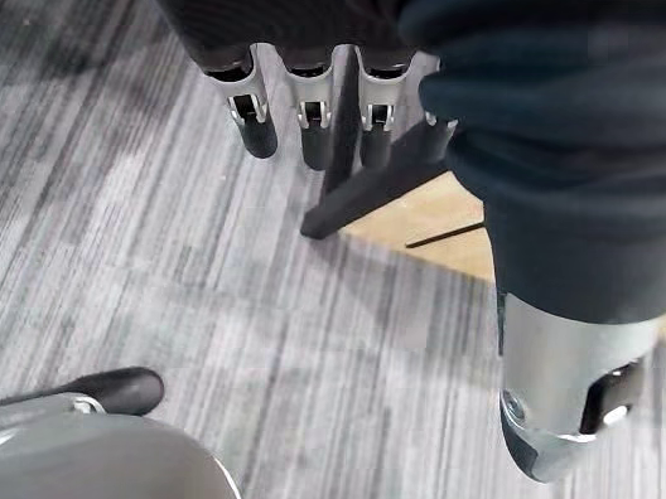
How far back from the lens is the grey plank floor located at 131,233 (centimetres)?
I'd say 56.9 cm.
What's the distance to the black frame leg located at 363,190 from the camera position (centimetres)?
I'd say 43.2 cm.
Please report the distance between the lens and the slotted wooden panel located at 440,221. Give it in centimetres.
It's 46.6 cm away.
